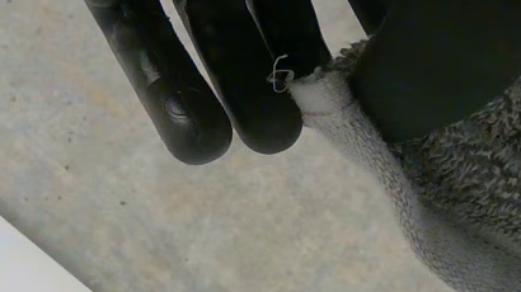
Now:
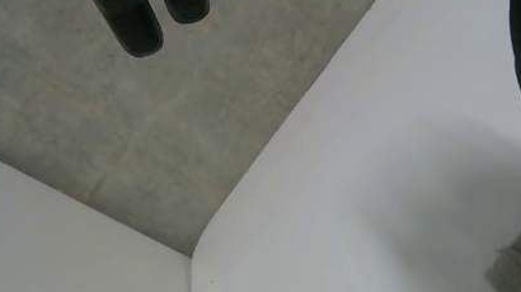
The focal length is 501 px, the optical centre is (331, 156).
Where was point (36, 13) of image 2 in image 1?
[238, 265]
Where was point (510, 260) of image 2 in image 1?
out of view
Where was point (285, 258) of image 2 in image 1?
out of view
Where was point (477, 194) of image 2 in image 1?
out of view
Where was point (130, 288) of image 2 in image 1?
out of view
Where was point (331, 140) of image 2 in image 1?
out of view
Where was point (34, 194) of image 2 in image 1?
out of view
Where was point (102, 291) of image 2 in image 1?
out of view
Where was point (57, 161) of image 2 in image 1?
out of view
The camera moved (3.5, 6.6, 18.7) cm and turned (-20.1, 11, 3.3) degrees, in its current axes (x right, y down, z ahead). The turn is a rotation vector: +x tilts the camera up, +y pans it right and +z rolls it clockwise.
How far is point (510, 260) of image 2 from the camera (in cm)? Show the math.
In image 1: out of view, so can't triangulate
Estimated depth: about 23.7 cm
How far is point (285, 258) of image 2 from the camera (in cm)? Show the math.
In image 1: out of view, so can't triangulate
Estimated depth: about 42.0 cm
